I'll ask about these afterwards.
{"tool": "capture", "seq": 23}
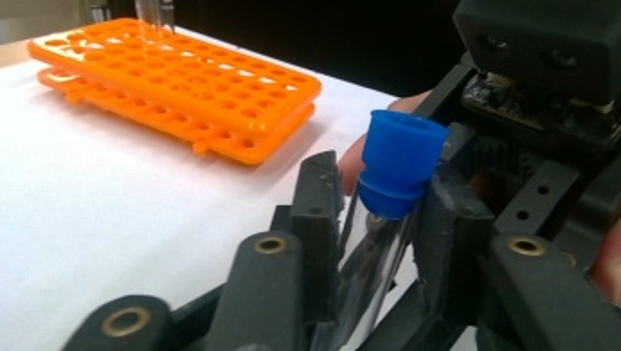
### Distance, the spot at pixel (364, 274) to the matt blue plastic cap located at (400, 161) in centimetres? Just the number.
2.8

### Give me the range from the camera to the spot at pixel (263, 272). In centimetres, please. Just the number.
6.5

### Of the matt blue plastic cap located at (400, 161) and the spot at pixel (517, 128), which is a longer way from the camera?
spot at pixel (517, 128)

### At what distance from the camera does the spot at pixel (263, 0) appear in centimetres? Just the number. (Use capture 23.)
117.0

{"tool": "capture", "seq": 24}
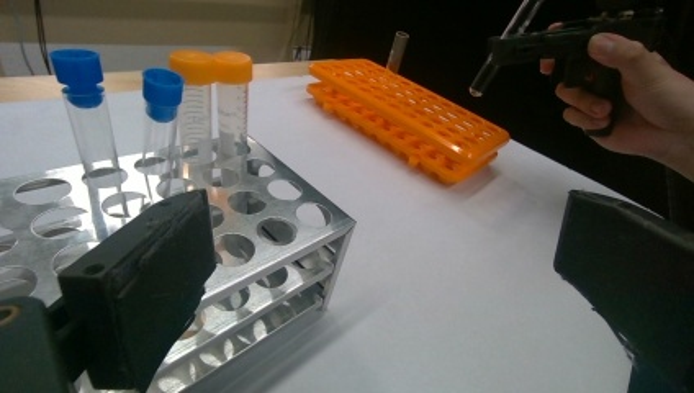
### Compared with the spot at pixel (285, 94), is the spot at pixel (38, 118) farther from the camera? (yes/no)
No

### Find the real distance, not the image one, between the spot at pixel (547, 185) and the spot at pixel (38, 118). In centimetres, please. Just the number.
54.7

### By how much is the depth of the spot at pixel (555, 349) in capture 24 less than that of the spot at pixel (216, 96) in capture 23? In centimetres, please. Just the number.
8.2

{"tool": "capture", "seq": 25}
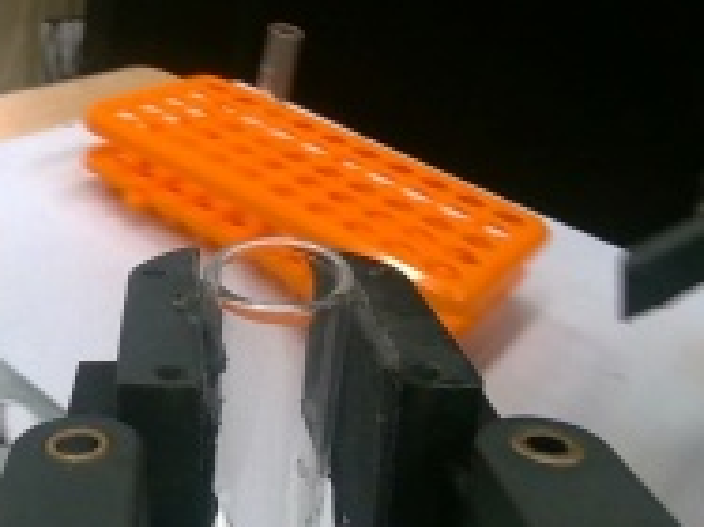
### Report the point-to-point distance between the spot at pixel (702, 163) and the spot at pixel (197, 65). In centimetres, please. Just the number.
84.8

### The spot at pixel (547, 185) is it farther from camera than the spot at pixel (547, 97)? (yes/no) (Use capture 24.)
No

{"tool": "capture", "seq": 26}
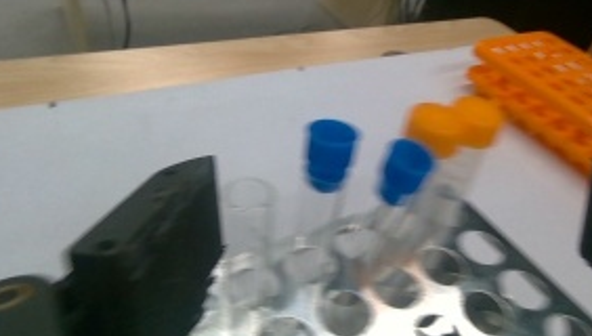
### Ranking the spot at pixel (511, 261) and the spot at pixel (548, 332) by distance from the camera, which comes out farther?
spot at pixel (511, 261)

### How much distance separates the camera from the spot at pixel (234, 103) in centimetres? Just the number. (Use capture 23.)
32.5

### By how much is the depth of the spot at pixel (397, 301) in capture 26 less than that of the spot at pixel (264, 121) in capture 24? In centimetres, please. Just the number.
24.5

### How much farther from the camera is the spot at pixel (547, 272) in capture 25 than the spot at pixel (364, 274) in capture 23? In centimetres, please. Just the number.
43.9

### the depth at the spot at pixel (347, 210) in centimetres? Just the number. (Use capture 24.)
31.5

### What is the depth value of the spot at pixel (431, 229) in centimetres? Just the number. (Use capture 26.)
18.8

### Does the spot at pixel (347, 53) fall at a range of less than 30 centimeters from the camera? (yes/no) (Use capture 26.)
No

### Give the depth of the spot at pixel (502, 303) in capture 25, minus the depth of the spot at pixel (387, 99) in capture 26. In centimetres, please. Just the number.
7.8

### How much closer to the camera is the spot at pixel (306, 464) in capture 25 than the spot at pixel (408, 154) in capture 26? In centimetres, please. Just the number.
5.3

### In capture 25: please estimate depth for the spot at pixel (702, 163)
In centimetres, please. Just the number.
109.8

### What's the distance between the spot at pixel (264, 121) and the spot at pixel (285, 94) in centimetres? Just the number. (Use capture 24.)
9.4

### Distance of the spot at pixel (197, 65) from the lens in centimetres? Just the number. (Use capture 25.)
151.2

